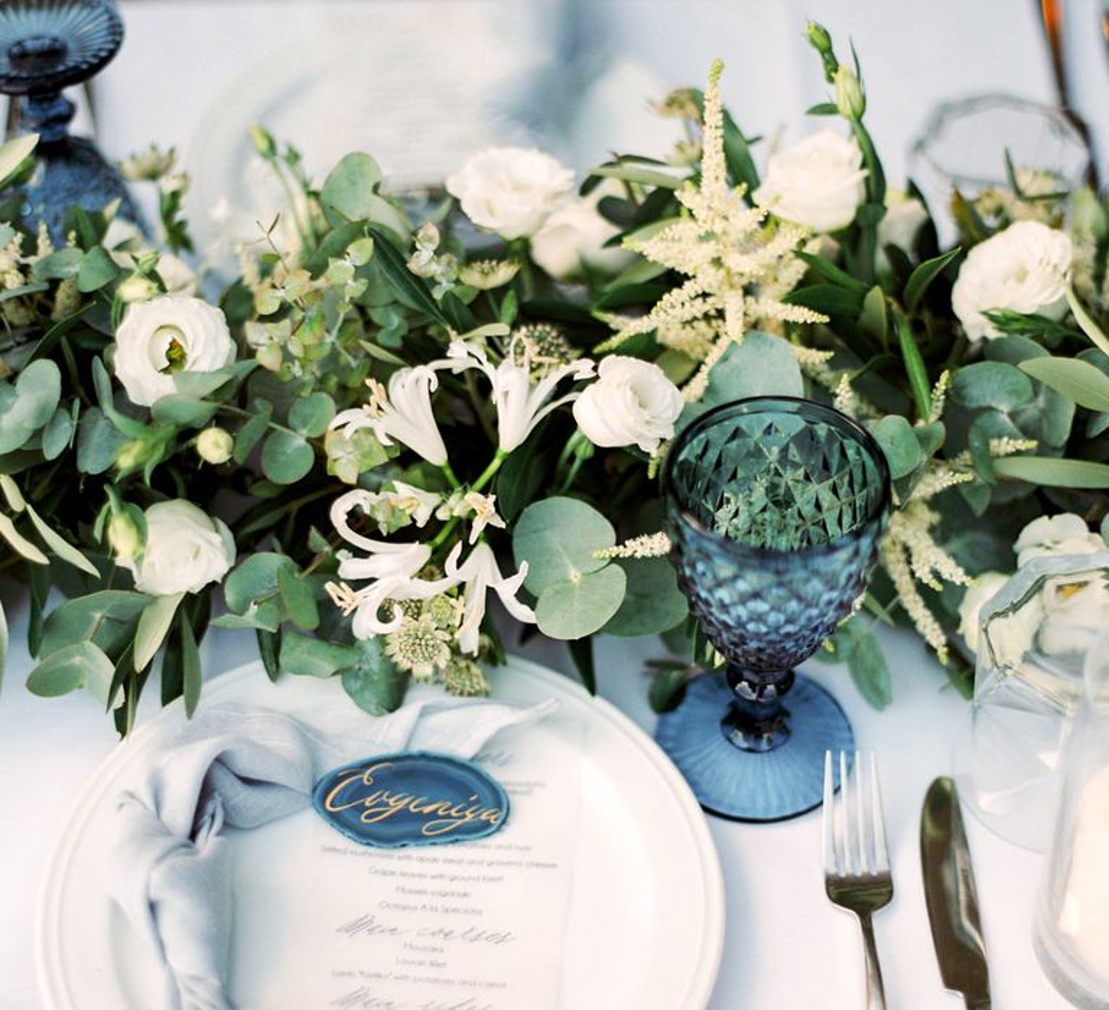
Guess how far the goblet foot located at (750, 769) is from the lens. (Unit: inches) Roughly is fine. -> 30 inches
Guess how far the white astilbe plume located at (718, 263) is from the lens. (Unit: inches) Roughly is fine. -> 30 inches
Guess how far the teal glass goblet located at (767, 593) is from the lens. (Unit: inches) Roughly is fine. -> 26 inches
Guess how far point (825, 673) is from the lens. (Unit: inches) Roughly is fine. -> 32 inches
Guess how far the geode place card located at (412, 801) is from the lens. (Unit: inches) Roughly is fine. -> 29 inches
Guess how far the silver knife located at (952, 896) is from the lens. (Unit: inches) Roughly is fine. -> 28 inches
